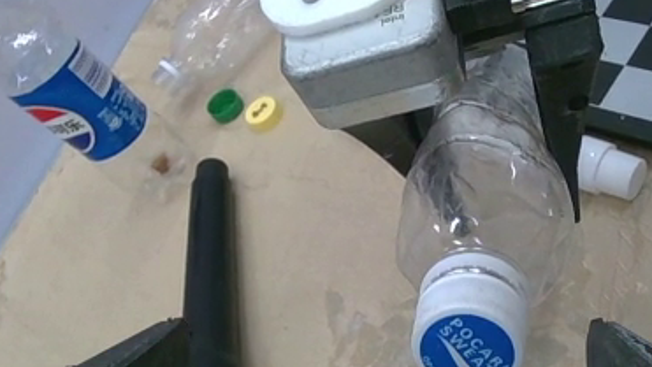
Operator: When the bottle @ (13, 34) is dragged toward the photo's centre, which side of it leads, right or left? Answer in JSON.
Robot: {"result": "right"}
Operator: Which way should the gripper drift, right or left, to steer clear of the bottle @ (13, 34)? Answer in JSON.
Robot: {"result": "right"}
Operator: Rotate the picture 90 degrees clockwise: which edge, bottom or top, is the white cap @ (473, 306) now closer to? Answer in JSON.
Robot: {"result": "bottom"}
